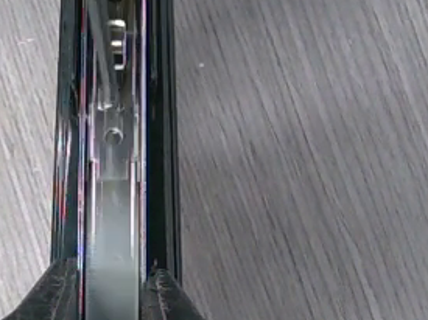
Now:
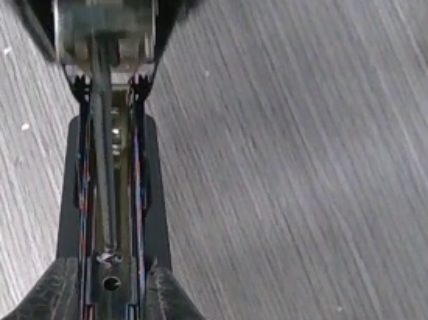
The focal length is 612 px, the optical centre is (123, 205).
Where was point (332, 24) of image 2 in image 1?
[350, 11]
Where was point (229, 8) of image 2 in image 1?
out of view
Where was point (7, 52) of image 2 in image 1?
out of view
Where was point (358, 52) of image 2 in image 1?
[379, 46]
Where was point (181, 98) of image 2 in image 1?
hidden
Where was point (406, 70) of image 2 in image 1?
out of view
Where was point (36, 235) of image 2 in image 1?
out of view
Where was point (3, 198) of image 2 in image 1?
out of view
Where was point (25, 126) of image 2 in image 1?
out of view
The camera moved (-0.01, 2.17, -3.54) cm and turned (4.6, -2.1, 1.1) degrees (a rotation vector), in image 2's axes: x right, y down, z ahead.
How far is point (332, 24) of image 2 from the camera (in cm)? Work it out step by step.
Same point in image 1: (350, 11)
Lens distortion: small
With the camera's turn undone = (350, 11) rotated by (-4.6, 2.1, -1.1) degrees = (367, 57)
Shift in x = 367 - 332 = 35 px
Pixels from centre = 367 - 123 = 244 px
Depth = (focal length * move right - pixels from centre * move ahead) / shift = (612 * (-0.01) - 244 * (-3.54)) / 35 = (-6.12 - (-863.76)) / 35 = 857.64 / 35 = 24.5 cm
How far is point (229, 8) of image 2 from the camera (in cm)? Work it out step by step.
Same point in image 1: out of view, so can't triangulate
Depth by eye ≈ 25.0 cm
